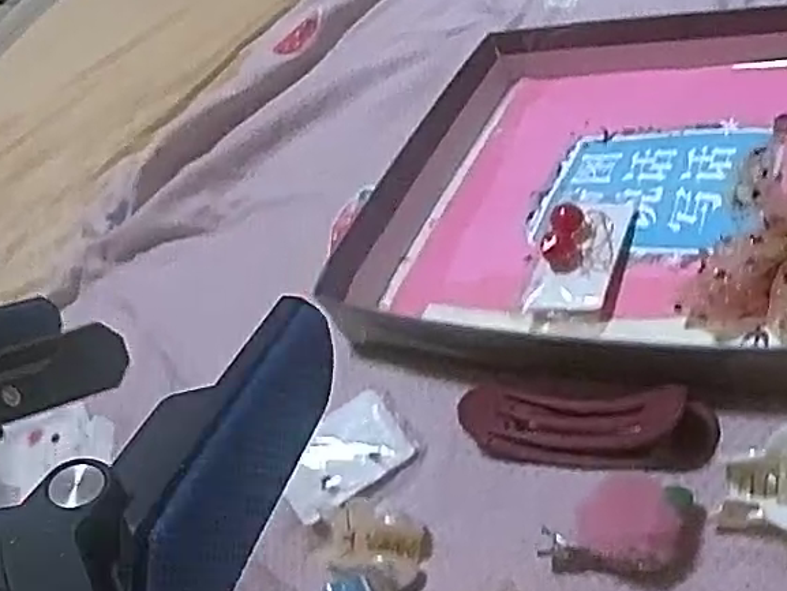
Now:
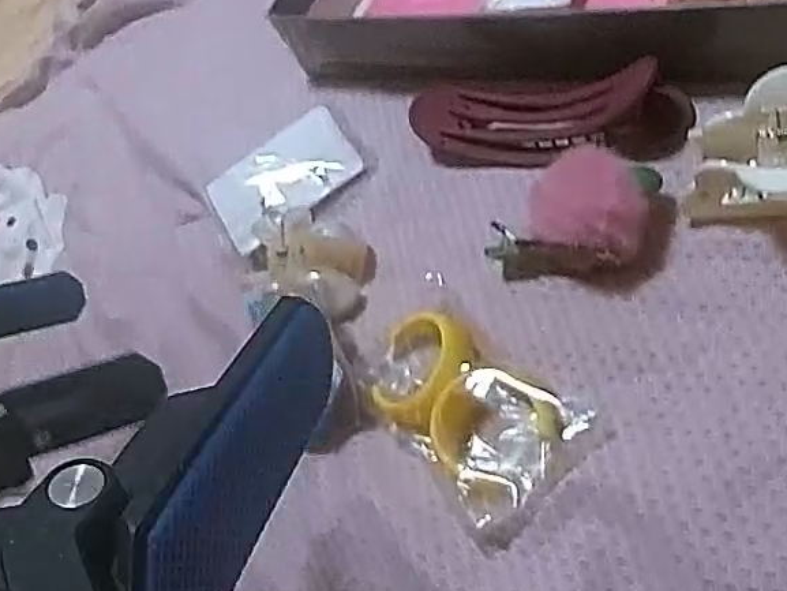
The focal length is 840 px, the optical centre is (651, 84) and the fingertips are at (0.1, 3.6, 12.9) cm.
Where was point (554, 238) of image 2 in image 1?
[599, 549]
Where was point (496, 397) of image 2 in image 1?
out of view
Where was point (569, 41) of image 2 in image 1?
[603, 358]
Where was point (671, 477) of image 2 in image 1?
out of view
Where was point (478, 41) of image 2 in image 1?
[516, 342]
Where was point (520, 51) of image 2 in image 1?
[556, 356]
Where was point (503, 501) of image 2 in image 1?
out of view
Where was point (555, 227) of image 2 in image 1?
[601, 542]
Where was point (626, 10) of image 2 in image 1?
[656, 336]
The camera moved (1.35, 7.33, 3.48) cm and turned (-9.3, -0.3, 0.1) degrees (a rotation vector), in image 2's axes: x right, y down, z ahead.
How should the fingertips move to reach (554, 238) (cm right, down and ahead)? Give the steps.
Match in image 1: (599, 549)
Lens distortion: too large to triangulate
Depth ≈ 25.2 cm
Right of the camera = (x − centre x) × depth ÷ focal length = (554 − 651) × 25.2 ÷ 840 = -2.9 cm
Down from the camera = (y − centre y) × depth ÷ focal length = (238 − 84) × 25.2 ÷ 840 = 4.6 cm
From the fingertips = (right, down, depth) − fingertips = (-2.9, 4.6, 25.2) − (0.1, 3.6, 12.9) = (-3.0, 1.0, 12.3) cm
Between the fingers? no
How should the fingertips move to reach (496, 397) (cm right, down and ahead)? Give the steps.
Match in image 1: out of view, so can't triangulate
Depth ≈ 23.7 cm
Right of the camera ≈ -4.6 cm
Down from the camera ≈ 9.4 cm
From the fingertips = (right, down, depth) − fingertips = (-4.6, 9.4, 23.7) − (0.1, 3.6, 12.9) = (-4.7, 5.8, 10.8) cm
Between the fingers? no
